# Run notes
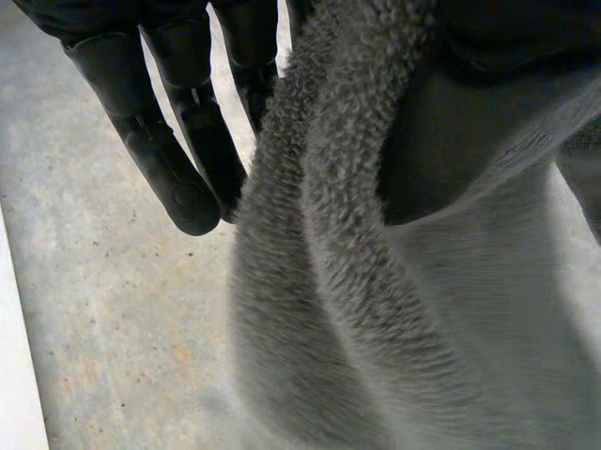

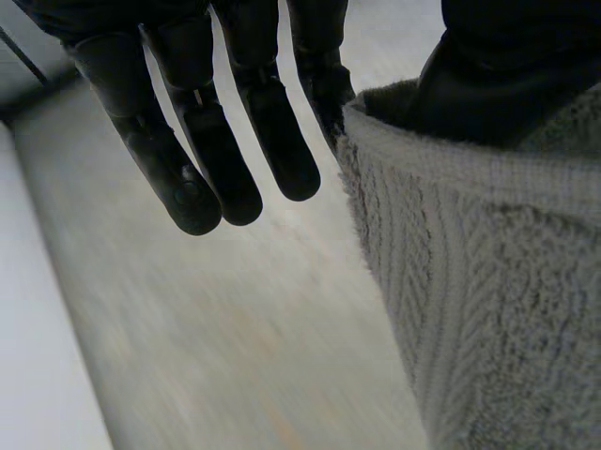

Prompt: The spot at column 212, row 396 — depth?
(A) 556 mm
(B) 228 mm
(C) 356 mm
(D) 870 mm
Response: (A) 556 mm

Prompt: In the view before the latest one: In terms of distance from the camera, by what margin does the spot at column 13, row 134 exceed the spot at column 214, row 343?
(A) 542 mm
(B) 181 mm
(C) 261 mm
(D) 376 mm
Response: (B) 181 mm

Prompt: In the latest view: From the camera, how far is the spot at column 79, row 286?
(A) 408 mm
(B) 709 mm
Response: (B) 709 mm

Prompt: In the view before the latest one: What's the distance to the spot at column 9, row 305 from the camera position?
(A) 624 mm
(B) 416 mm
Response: (A) 624 mm

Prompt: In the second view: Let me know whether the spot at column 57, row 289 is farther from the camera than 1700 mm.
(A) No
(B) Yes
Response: (A) No

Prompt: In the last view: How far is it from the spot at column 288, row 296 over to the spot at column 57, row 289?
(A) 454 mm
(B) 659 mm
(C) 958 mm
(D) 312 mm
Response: (A) 454 mm

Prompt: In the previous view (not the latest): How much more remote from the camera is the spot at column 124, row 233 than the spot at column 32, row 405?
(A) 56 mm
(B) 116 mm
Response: (B) 116 mm

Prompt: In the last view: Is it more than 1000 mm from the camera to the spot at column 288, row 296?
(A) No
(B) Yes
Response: (A) No

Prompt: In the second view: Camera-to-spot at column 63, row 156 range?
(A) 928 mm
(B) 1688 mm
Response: (A) 928 mm

